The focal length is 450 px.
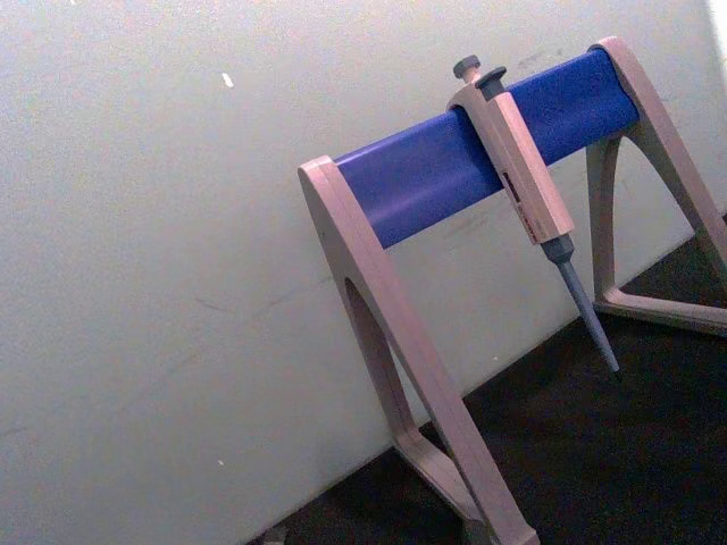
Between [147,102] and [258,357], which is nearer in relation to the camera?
[147,102]

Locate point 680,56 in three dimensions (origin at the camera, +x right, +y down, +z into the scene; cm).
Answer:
(33.4, -22.2, 46.9)

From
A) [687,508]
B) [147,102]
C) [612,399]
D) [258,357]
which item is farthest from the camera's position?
[258,357]

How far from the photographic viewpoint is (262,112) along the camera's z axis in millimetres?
347

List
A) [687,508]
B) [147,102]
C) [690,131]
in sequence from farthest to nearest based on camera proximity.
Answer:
[690,131]
[147,102]
[687,508]

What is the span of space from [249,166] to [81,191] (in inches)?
4.71

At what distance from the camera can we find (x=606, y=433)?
260mm

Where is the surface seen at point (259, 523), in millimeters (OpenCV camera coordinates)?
(-97, 237, 408)

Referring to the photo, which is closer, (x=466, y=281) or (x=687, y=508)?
(x=687, y=508)

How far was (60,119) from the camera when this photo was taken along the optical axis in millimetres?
305

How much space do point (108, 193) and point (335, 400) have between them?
0.253m

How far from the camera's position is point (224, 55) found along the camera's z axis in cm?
33.1

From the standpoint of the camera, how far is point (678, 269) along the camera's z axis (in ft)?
1.276

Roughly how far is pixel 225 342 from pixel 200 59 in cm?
21.9

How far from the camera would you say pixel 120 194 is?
12.82 inches

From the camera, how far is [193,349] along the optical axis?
0.363 m

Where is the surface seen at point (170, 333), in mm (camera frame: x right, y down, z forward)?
(-155, 54, 355)

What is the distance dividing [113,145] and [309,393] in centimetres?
25.3

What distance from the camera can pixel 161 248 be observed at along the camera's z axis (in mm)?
341

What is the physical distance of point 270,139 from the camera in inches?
13.89

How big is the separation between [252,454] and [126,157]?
0.267 metres

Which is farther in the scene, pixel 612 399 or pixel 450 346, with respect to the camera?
pixel 450 346

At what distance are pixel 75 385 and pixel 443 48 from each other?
405mm
